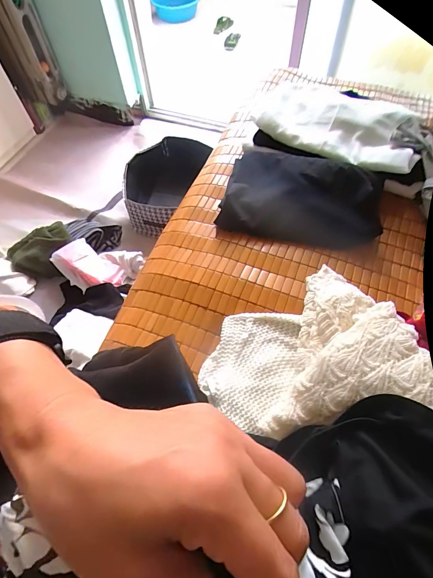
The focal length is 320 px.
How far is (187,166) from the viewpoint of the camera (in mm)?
1377

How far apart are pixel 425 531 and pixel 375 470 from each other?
6.3 centimetres

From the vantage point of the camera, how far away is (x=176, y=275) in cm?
61.9

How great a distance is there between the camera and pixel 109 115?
1535 mm

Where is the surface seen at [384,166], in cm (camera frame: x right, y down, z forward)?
(32.0, -23.4, 61.6)

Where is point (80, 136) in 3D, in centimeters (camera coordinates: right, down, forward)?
(-66.4, -74.9, 158.9)

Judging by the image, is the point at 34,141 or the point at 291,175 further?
the point at 34,141

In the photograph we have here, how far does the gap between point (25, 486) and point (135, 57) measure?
232.9cm

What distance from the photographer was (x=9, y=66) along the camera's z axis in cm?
153.8

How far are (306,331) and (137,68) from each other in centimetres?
203.8

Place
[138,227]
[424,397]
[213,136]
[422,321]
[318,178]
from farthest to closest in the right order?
[213,136] > [138,227] > [318,178] > [422,321] > [424,397]

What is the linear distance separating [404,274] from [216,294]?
1.127ft

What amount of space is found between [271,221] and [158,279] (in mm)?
247

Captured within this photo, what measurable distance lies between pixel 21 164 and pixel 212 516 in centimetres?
183.5

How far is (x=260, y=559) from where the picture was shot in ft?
0.350

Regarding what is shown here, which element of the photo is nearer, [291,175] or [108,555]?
[108,555]

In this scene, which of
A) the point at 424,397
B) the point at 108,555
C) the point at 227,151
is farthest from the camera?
the point at 227,151

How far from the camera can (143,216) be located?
1.179 metres

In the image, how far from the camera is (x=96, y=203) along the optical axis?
144.0 cm

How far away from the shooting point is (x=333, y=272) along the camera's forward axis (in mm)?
563

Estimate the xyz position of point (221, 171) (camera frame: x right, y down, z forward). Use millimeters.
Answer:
(11, -271, 748)

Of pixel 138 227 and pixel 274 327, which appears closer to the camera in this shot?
pixel 274 327

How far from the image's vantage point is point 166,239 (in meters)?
0.683
